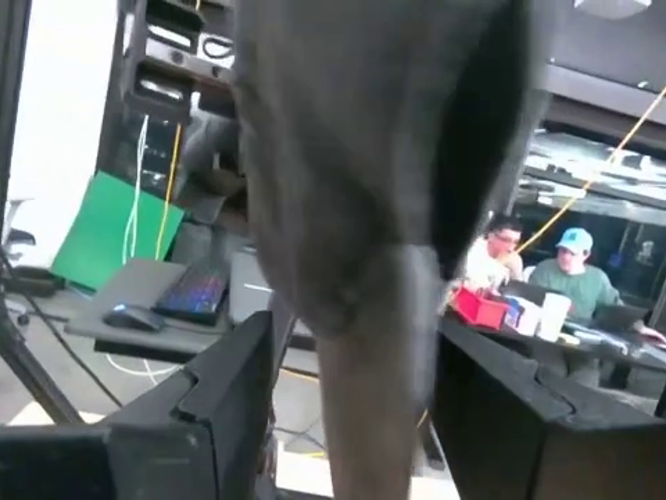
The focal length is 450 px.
lens-to-spot at (638,292) distance: 3.97 metres
the spot at (550,299) → the spot at (161,203) length: 2.70 metres
camera range to the spot at (161,203): 3.36 metres
the spot at (287,459) depth from viewpoint: 0.78 metres
the spot at (305,471) → the spot at (638,292) length: 4.18 metres
distance camera to the spot at (165,209): 3.35 metres
farther one between the spot at (305,471) and the spot at (446,390): the spot at (305,471)
depth at the spot at (550,299): 2.44 metres
